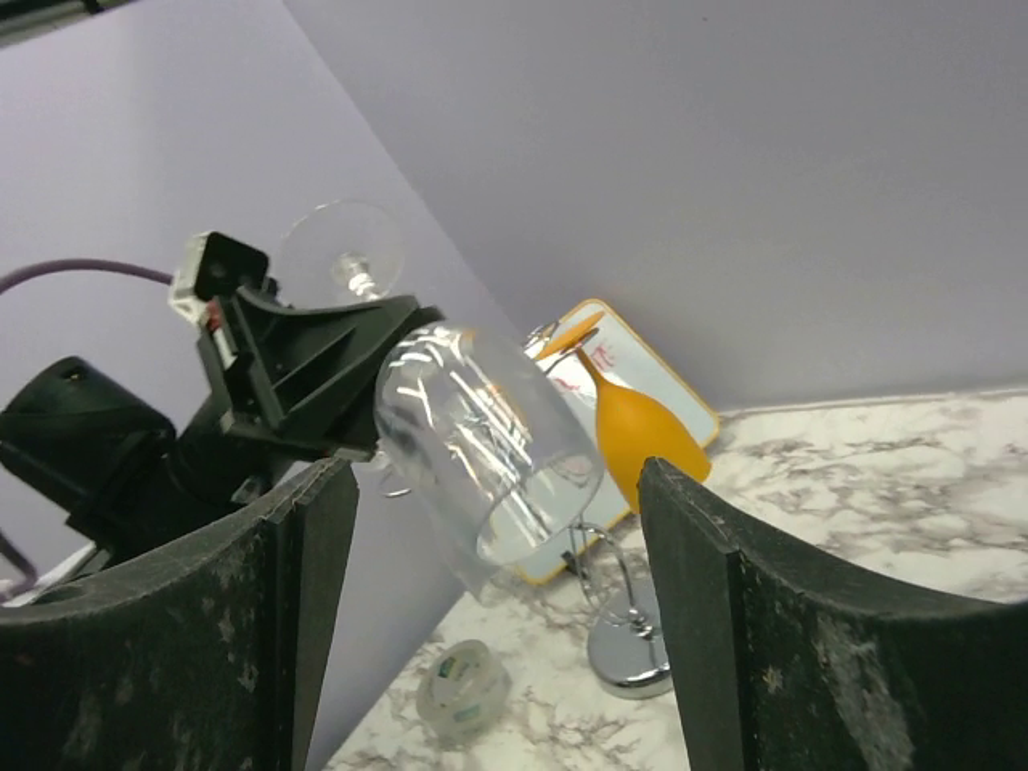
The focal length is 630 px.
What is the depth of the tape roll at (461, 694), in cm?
69.6
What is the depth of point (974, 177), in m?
0.58
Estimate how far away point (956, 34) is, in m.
0.52
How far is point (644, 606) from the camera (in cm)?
69.6
